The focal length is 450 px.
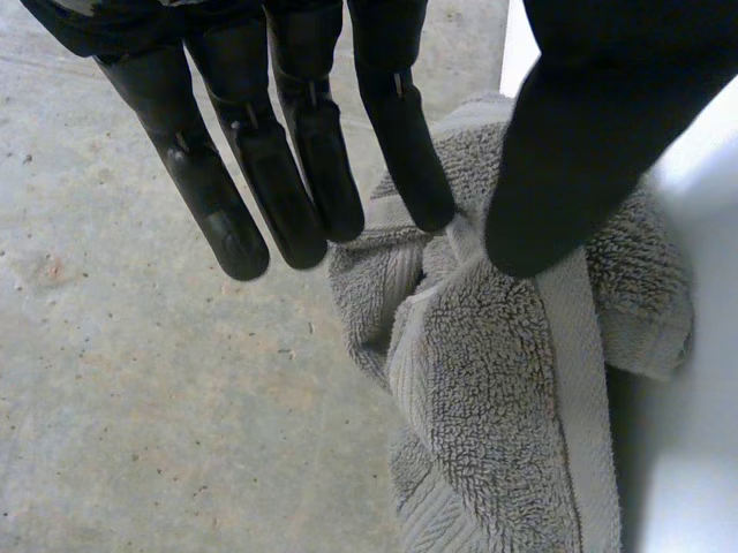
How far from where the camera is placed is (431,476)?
18.5 centimetres

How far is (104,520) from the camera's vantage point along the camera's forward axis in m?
0.354

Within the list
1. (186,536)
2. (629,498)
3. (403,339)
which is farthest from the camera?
(186,536)

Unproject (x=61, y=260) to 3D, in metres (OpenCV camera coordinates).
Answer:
(-0.299, -0.019, 0.435)

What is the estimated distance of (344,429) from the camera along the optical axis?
39.2 cm

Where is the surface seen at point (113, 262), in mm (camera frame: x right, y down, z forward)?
(-250, -18, 438)

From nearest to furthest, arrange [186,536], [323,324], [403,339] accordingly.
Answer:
[403,339] < [186,536] < [323,324]

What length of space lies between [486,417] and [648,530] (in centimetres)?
5.3

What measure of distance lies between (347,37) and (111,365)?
47.1cm

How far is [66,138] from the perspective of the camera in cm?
49.0

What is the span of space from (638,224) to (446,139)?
0.094m

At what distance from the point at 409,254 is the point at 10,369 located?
0.375 metres

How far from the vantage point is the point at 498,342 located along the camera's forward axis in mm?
151

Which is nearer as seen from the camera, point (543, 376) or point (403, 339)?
point (543, 376)

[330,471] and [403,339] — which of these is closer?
[403,339]

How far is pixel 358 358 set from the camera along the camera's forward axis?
0.906ft

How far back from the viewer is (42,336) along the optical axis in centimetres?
40.6

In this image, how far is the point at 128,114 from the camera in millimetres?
508

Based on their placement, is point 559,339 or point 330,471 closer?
point 559,339

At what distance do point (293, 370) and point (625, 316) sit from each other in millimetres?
321

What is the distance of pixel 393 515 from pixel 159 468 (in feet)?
0.645

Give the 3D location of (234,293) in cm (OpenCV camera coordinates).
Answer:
(-13.0, 1.2, 43.4)

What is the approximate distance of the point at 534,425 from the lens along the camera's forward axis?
0.144 meters
